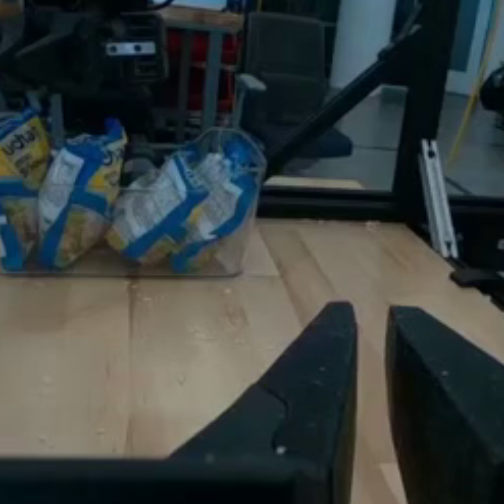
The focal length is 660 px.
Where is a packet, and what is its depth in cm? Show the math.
Pixel: (82, 182)
Opposite edges: (45, 182), (114, 202)
Size in pixels = √((114 − 45)² + (202 − 182)²) = 72 px
Physical size ≈ 5.6 cm
Depth = focal length × physical size / size in pixels = 660 × 5.6 / 72 = 51.3 cm
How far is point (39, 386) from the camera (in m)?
0.415
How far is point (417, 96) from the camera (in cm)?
79.7
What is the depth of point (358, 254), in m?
0.718
